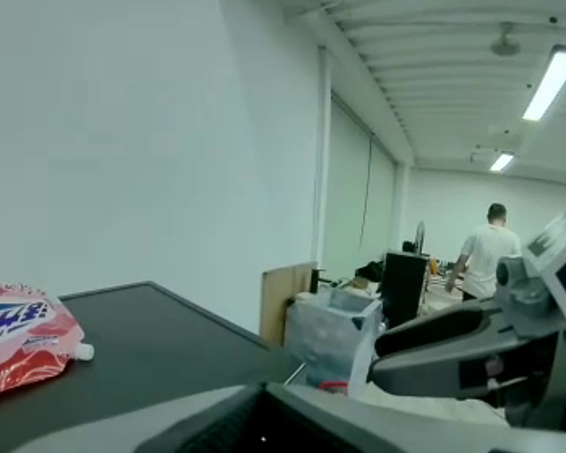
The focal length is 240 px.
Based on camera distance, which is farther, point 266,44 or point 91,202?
point 266,44

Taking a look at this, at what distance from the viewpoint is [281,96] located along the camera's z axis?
55.71 inches

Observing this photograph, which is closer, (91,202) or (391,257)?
(91,202)

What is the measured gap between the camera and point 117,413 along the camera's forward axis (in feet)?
0.53

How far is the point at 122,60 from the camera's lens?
0.68 meters

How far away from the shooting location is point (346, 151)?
2.64 meters

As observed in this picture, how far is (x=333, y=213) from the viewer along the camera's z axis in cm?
245.0

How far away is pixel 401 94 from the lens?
8.935 feet

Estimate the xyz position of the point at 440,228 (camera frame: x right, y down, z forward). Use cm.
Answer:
(295.6, -3.6, 428.7)

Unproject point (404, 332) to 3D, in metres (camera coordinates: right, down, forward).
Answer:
(0.111, 0.091, 0.198)

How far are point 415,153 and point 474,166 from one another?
44.26 inches

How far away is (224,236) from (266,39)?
45.54 inches

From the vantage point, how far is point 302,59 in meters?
1.59

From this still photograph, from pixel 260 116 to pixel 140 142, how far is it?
2.265 ft

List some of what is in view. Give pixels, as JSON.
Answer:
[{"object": "person", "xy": [493, 242]}]

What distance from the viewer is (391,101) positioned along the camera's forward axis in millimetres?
2927

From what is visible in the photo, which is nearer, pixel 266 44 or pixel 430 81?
pixel 266 44

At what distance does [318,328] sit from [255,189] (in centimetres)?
90.5
